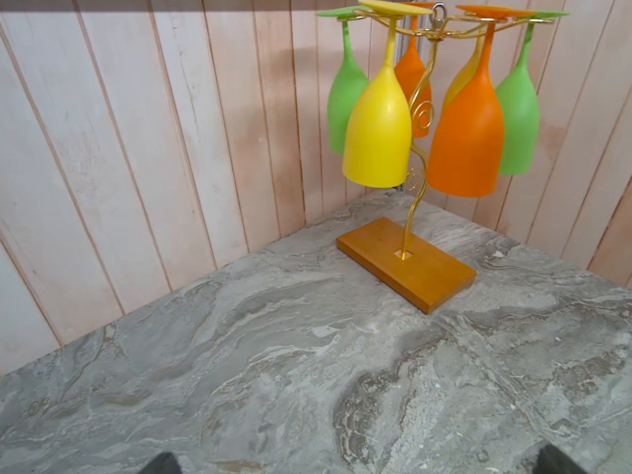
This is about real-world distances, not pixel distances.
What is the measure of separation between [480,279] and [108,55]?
0.576m

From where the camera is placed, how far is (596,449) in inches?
13.05

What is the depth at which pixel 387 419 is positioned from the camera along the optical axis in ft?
1.230

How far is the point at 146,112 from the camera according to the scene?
49.3cm

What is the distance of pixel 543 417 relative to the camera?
0.364 metres

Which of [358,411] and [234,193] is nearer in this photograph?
[358,411]

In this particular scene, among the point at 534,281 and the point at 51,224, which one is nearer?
the point at 51,224

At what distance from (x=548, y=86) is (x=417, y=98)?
12.66 inches

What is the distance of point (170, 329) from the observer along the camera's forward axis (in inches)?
19.63

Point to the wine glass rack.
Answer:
(425,271)

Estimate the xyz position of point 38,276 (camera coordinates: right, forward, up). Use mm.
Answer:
(-327, 468, -46)

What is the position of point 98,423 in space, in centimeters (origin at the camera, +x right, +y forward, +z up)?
(-22.6, 39.4, -18.5)

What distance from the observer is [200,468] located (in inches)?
13.69

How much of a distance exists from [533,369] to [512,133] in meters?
0.279

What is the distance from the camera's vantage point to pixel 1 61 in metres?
0.396

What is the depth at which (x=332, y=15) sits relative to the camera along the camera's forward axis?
0.473m

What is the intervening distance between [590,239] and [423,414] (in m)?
0.499

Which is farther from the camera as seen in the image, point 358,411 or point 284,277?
point 284,277
